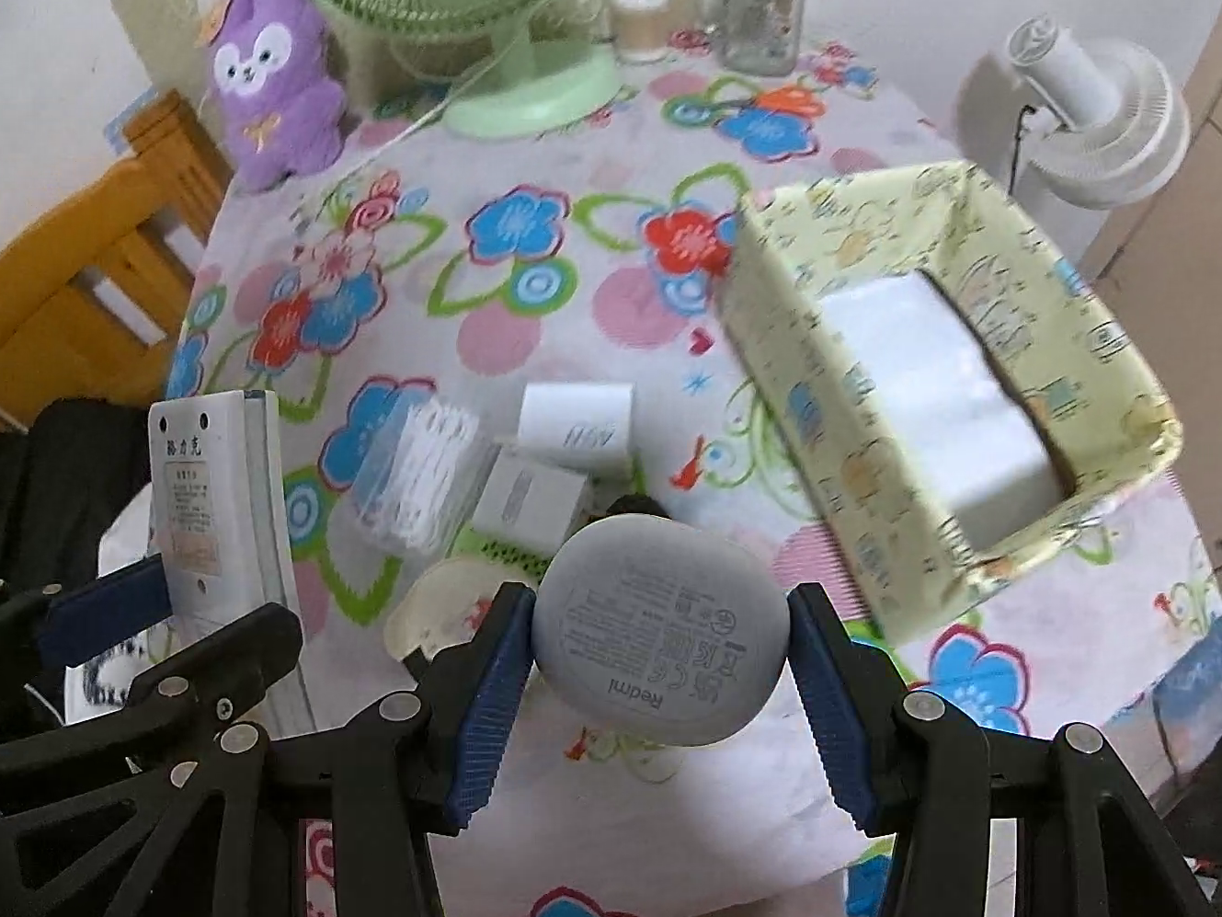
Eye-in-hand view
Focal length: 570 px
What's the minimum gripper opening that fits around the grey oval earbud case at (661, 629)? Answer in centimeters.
I'd put it at 5.1 centimeters.
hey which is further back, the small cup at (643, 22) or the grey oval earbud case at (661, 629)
My answer is the small cup.
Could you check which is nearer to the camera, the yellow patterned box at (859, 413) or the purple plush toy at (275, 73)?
That would be the yellow patterned box.
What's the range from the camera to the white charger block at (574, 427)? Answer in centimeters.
27.3 centimeters or so.
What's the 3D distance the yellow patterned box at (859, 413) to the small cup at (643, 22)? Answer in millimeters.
The distance is about 471 millimeters.
